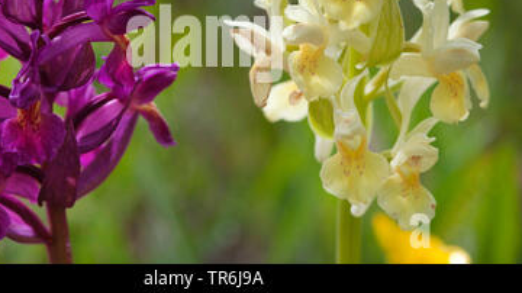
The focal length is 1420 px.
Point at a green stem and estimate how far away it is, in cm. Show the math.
Pixel: (347, 235)
Endpoints: (344, 200), (350, 263)
Size in pixels = √((350 − 344)² + (263 − 200)²) = 63 px
True size ≈ 1.3 cm
Distance from the camera = focal length × true size / size in pixels = 1420 × 1.3 / 63 = 29.3 cm
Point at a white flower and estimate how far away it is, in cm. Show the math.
Pixel: (409, 163)
Endpoints: (405, 228), (416, 79)
Size in pixels = √((416 − 405)² + (228 − 79)²) = 149 px
True size ≈ 2.9 cm
Distance from the camera = focal length × true size / size in pixels = 1420 × 2.9 / 149 = 27.6 cm
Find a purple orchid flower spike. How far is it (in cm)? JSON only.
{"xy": [47, 80], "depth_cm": 26.7}
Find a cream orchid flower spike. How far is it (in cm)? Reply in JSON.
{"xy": [367, 29], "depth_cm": 27.9}
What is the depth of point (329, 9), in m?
0.269
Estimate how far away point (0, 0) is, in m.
0.262
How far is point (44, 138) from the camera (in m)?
0.261
